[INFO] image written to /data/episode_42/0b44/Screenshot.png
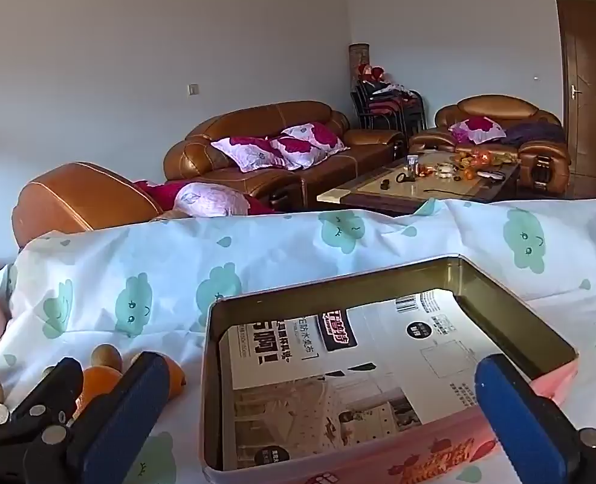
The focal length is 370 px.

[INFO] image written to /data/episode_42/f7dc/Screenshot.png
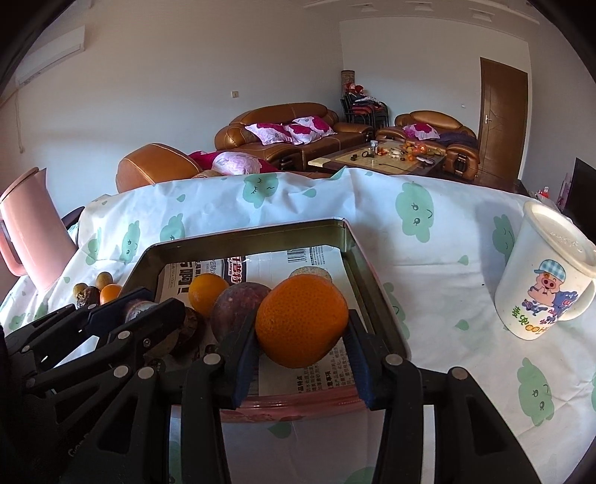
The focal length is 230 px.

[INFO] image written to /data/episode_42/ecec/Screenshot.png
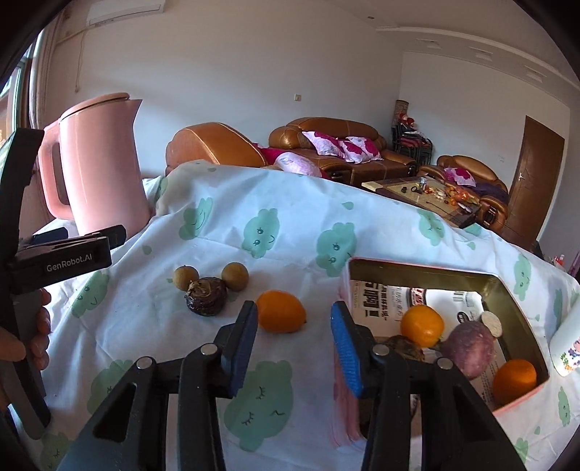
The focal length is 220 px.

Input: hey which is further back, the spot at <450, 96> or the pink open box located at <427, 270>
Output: spot at <450, 96>
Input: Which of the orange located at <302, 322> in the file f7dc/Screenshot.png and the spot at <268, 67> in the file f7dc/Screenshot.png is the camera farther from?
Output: spot at <268, 67> in the file f7dc/Screenshot.png
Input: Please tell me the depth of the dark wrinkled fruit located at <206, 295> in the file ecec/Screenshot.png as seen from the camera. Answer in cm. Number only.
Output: 17.3
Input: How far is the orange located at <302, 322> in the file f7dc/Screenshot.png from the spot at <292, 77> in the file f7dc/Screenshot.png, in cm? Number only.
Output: 370.6
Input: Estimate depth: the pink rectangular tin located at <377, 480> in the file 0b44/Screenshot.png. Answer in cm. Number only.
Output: 14.1
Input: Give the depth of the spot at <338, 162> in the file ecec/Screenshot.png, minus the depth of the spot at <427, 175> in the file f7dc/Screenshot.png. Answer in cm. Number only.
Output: 63.1
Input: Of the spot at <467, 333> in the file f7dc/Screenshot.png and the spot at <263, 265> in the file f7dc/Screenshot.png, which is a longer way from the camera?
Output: spot at <263, 265> in the file f7dc/Screenshot.png
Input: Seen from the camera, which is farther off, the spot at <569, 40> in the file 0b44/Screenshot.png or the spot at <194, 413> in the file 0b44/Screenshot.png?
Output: spot at <569, 40> in the file 0b44/Screenshot.png
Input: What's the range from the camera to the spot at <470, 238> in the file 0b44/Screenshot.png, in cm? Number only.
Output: 30.9
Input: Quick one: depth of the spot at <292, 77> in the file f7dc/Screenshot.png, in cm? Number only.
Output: 263.8
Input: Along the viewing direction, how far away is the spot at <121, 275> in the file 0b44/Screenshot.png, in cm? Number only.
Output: 34.6
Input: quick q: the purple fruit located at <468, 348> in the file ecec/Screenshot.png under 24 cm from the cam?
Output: yes
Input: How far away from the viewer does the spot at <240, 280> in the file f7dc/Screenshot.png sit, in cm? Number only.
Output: 21.1
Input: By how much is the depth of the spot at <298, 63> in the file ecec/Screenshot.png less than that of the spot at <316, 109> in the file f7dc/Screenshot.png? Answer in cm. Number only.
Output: 88.4
